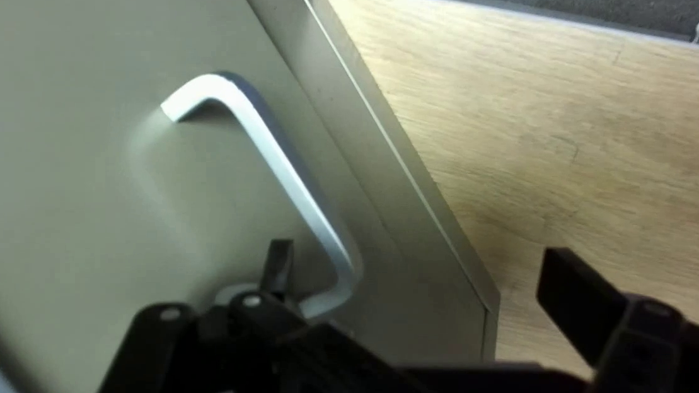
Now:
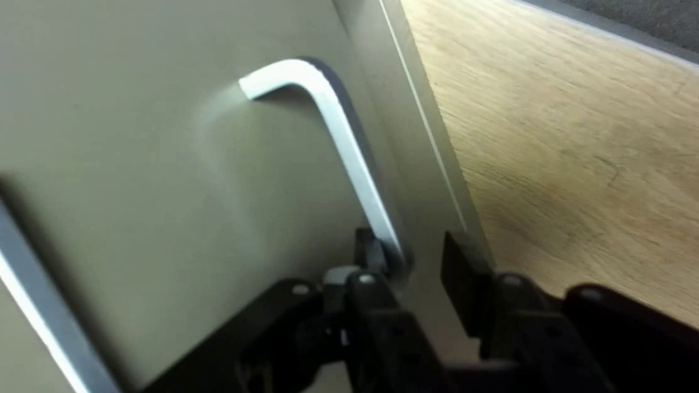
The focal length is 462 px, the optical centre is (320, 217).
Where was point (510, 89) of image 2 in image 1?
[459, 85]
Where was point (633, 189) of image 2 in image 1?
[596, 162]
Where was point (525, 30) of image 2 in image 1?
[462, 27]
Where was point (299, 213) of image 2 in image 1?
[248, 227]
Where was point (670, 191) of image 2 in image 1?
[632, 158]
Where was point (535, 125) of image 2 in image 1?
[489, 115]
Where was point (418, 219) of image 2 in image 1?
[385, 222]
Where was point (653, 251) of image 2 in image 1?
[629, 220]
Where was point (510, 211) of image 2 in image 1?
[483, 204]
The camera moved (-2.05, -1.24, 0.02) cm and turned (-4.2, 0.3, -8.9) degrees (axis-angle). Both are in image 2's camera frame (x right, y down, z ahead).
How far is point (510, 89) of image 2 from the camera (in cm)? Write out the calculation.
Same point in image 1: (459, 85)
Lens distortion: small
Without the rotation = (459, 85) rotated by (4.2, -0.3, 8.9) degrees = (481, 72)
Shift in x = 481 − 510 = -29 px
Pixels from centre = 481 − 320 = 161 px
Depth = (focal length × move right − pixels from centre × move ahead) ÷ shift = (462 × (-2.05) − 161 × 0.02) ÷ (-29) = (-947.1 − 3.22) ÷ (-29) = -950.32 ÷ (-29) = 32.8 cm
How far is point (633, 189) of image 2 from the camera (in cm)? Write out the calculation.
Same point in image 1: (596, 162)
Lens distortion: small
Without the rotation = (596, 162) rotated by (4.2, -0.3, 8.9) degrees = (603, 171)
Shift in x = 603 − 633 = -30 px
Pixels from centre = 603 − 320 = 283 px
Depth = (focal length × move right − pixels from centre × move ahead) ÷ shift = (462 × (-2.05) − 283 × 0.02) ÷ (-30) = (-947.1 − 5.66) ÷ (-30) = -952.76 ÷ (-30) = 31.8 cm
